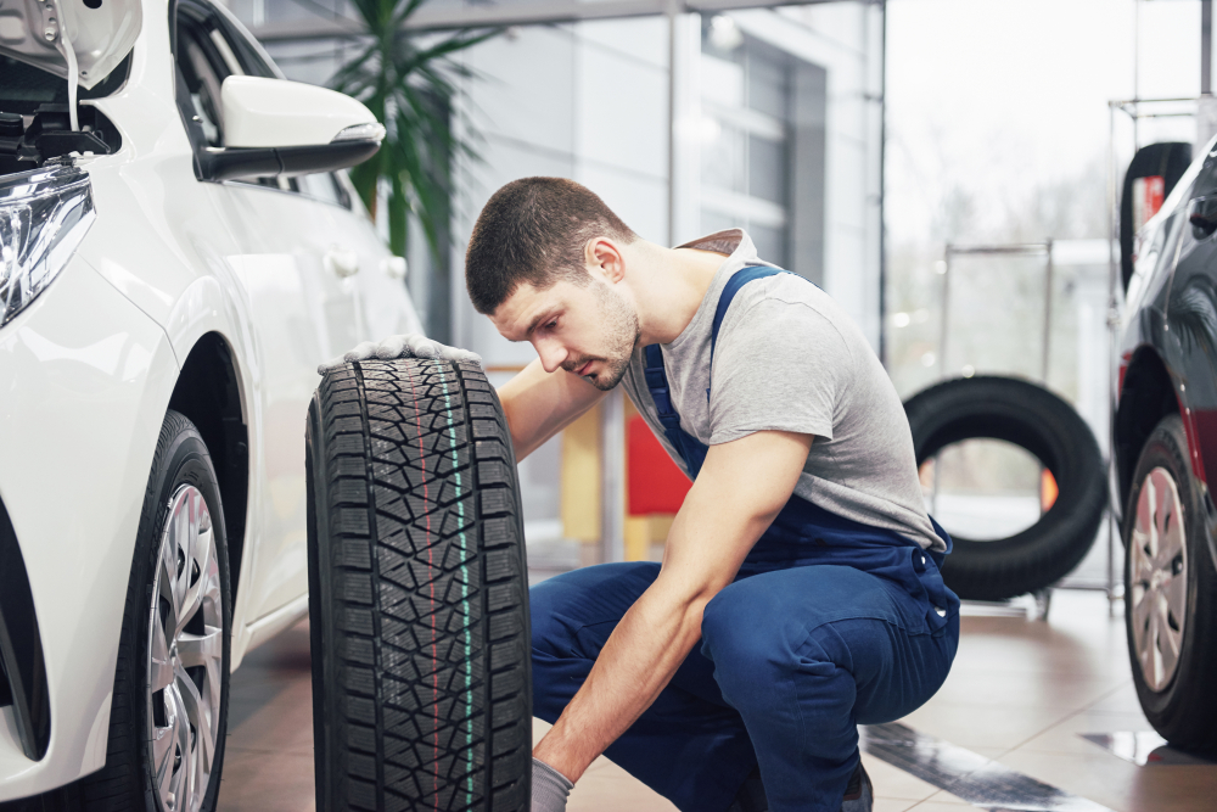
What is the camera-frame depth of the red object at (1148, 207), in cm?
358.5
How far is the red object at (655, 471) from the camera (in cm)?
441.8
